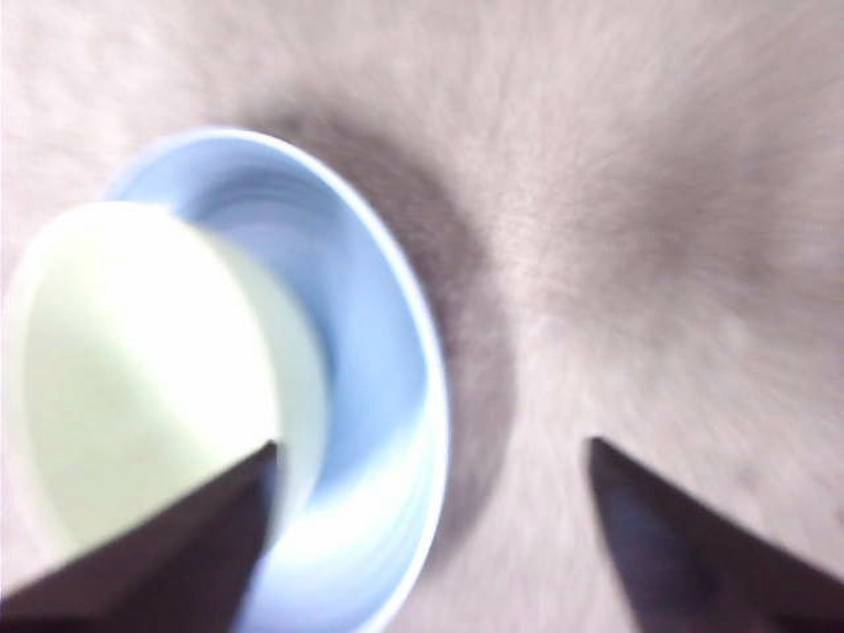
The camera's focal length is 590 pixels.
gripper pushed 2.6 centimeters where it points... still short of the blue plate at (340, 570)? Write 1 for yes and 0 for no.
1
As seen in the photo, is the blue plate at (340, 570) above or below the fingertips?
In the photo, the blue plate at (340, 570) is below the fingertips.
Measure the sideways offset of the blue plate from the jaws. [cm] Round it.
For the blue plate: 3 centimeters left.
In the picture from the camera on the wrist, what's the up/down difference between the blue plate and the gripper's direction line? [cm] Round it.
Should be 9 centimeters down.
